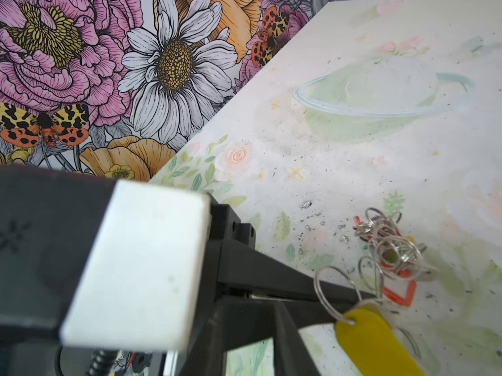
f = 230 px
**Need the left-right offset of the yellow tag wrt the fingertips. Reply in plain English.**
The TCP must translate sideways to align with the yellow tag, by 0.052 metres to the right.

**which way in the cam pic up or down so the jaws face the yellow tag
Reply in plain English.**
To face the yellow tag head-on, the arm should shift in its camera frame down.

